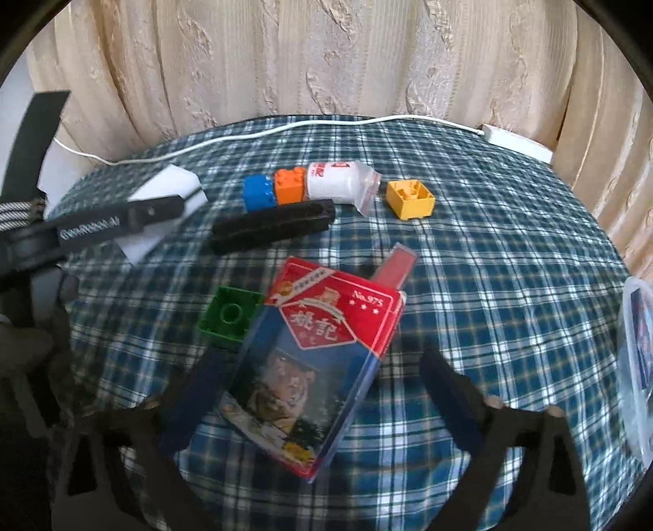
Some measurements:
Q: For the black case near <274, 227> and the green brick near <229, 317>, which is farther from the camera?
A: black case
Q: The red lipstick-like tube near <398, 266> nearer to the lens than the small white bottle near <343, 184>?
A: yes
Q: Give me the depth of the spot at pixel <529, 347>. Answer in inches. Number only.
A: 5
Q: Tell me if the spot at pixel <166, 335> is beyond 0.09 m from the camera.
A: yes
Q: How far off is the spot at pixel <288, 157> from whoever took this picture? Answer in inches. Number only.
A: 11
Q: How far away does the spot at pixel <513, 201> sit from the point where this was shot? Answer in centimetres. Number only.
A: 22
